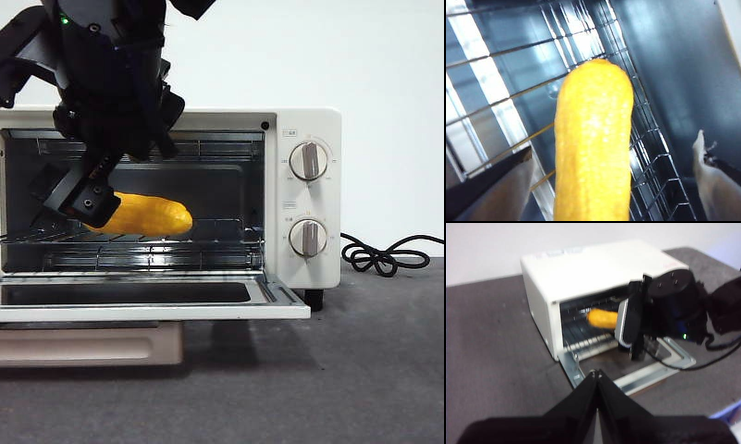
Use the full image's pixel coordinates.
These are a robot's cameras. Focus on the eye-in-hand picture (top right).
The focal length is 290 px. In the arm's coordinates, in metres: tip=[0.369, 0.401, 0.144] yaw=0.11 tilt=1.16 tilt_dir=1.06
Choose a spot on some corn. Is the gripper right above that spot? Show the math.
Corn: at (592, 138)
Going straight down, the gripper lands at: (615, 154)
Offset right in the picture: about 0.000 m
Offset up in the picture: about 0.010 m
Picture right, in the arm's axes = (cos(yaw), sin(yaw)) = (cos(0.11), sin(0.11)) = (0.994, 0.110)
Picture up, in the arm's axes = (-sin(yaw), cos(yaw)) = (-0.110, 0.994)
Move = offset right * picture right + offset up * picture up = 0.000 * (0.994, 0.110) + 0.010 * (-0.110, 0.994) = (-0.001, 0.010) m
Target = tip + move = (0.369, 0.401) + (-0.001, 0.010) = (0.368, 0.411) m
Length of the move = sqrt((-0.001)^2 + 0.010^2) = 0.010 m
Lined up (within 0.02 m)? 0.010 < 0.02, so yes
